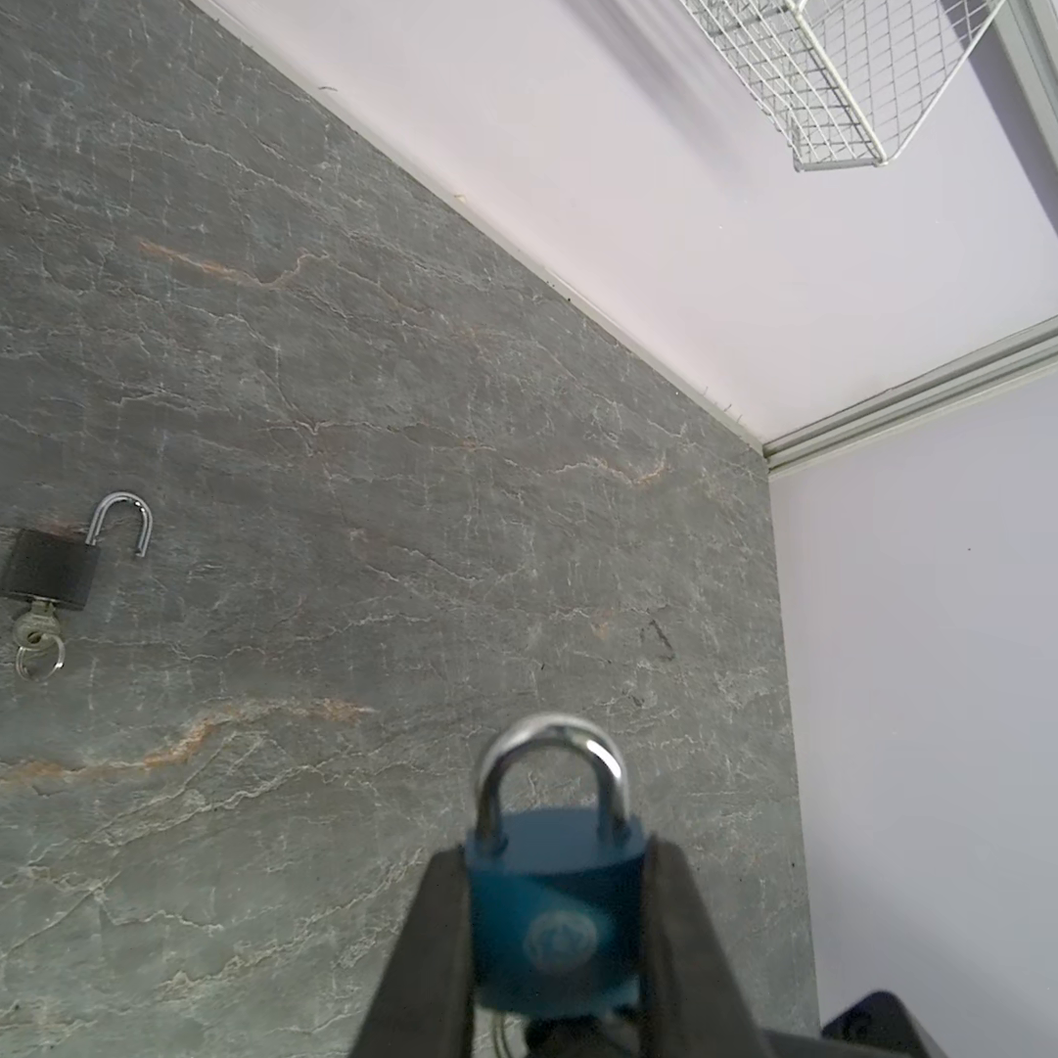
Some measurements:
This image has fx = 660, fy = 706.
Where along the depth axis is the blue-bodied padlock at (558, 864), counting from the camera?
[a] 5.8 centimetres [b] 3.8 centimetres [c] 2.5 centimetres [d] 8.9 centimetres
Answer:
[d] 8.9 centimetres
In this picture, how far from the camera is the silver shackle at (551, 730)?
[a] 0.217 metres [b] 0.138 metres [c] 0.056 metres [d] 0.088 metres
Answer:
[d] 0.088 metres
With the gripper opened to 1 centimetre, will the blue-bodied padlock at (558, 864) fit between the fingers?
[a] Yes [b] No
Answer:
[b] No
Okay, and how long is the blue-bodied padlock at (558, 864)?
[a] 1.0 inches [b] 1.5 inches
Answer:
[b] 1.5 inches
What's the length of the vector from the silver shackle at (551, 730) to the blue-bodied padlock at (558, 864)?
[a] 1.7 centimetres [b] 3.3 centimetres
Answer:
[a] 1.7 centimetres
